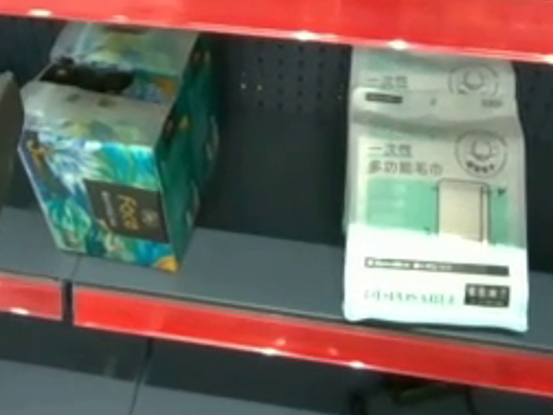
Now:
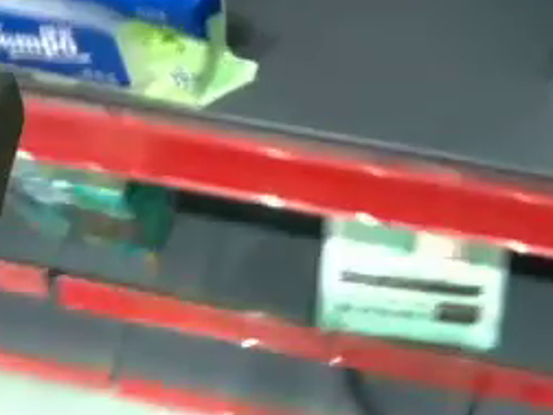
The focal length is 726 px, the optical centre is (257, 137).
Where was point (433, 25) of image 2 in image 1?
out of view
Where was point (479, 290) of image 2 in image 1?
[505, 271]
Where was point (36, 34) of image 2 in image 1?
out of view
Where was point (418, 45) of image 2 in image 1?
out of view
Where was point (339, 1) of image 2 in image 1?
out of view
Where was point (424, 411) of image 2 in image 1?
out of view
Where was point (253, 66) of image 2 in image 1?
out of view
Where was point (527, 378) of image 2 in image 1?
out of view
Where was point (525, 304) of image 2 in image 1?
out of view
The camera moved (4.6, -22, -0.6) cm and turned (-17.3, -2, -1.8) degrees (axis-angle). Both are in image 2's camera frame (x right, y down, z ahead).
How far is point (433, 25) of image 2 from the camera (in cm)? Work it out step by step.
In image 1: out of view, so can't triangulate
Estimated depth: about 41.0 cm
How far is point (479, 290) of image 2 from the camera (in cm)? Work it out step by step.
In image 1: (505, 271)
Lens distortion: small
Corrected for the turn = (505, 271) rotated by (17.3, 2, 1.8) degrees = (530, 58)
Parallax in y = 58 - 290 = -232 px
Pixels from centre = 58 - 137 = -79 px
Depth = (focal length * move down - pixels from centre * move ahead) / parallax = (726 * (-22) - (-79) * (-0.6)) / (-232) = (-15972 - 47.4) / (-232) = -16019.4 / (-232) = 69.0 cm
